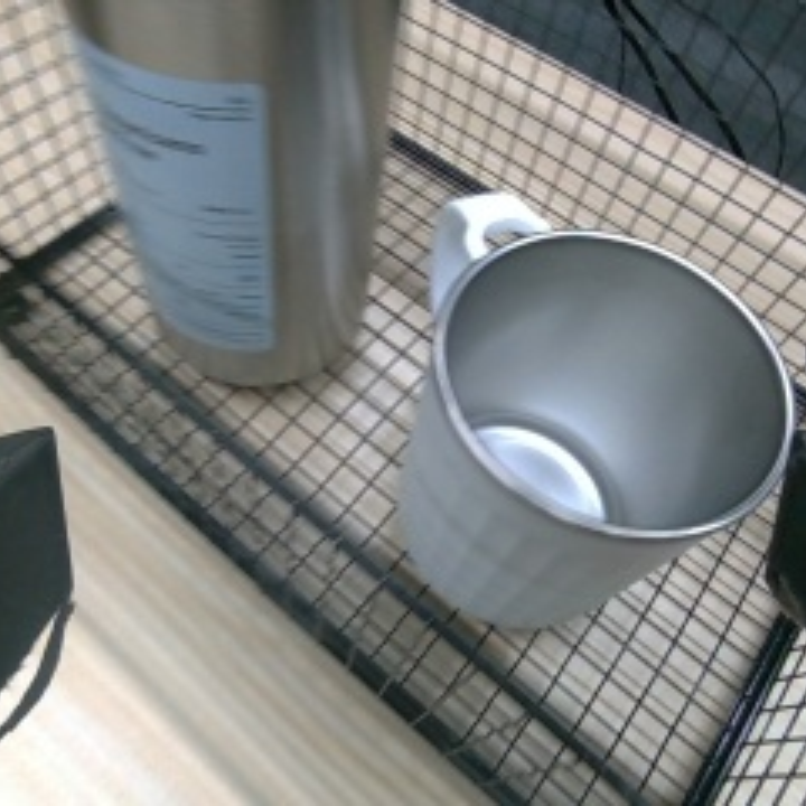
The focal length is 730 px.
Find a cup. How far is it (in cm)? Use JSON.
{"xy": [602, 431], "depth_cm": 25.9}
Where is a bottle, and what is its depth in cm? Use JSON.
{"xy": [240, 85], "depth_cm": 16.5}
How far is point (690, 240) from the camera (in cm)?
33.2
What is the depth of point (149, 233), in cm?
22.0
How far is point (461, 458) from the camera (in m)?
0.166
